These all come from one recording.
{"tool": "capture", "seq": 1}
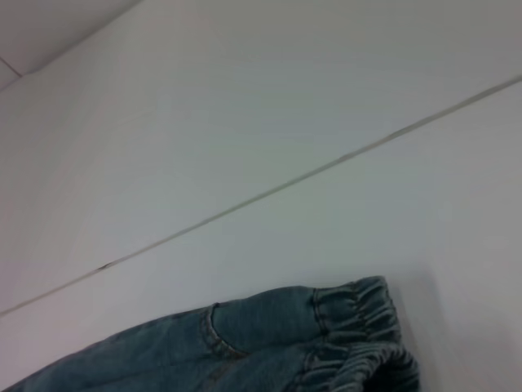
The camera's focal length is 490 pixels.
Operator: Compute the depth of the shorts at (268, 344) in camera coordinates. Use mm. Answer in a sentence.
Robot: The distance between the lens and the shorts at (268, 344) is 293 mm.
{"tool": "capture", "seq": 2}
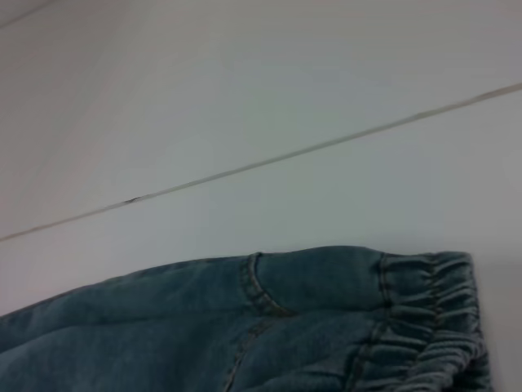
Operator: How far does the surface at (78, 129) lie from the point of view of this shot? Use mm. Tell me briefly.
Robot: The surface at (78, 129) sits 569 mm from the camera.
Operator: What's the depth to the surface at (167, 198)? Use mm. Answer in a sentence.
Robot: Relative to the camera, the surface at (167, 198) sits at a depth of 414 mm.
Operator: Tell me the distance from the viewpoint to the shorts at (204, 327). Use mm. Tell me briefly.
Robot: The depth of the shorts at (204, 327) is 287 mm.
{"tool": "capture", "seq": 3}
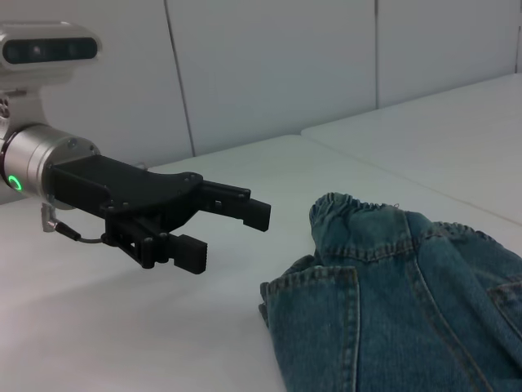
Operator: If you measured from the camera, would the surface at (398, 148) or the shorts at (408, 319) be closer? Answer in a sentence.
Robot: Between the surface at (398, 148) and the shorts at (408, 319), the one closer to the camera is the shorts at (408, 319).
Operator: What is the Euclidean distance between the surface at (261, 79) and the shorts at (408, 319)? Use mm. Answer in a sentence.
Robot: In the real scene, the surface at (261, 79) and the shorts at (408, 319) are separated by 596 mm, point to point.
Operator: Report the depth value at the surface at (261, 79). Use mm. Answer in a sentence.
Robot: In this image, the depth of the surface at (261, 79) is roughly 871 mm.
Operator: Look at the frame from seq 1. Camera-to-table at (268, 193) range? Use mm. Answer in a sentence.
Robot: Along the camera's viewing axis, the table at (268, 193) is 410 mm out.
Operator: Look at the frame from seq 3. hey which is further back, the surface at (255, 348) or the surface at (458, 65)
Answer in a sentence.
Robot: Measured from the camera, the farther of the surface at (255, 348) and the surface at (458, 65) is the surface at (458, 65).
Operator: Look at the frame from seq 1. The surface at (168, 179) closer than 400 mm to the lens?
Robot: no
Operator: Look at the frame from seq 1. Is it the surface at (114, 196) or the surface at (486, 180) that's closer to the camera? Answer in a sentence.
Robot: Of the surface at (114, 196) and the surface at (486, 180), the camera is closer to the surface at (486, 180).
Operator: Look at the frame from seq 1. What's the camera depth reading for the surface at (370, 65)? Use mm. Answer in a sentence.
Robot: The estimated depth of the surface at (370, 65) from the camera is 440 mm.
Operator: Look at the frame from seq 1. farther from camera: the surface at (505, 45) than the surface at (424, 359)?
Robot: yes
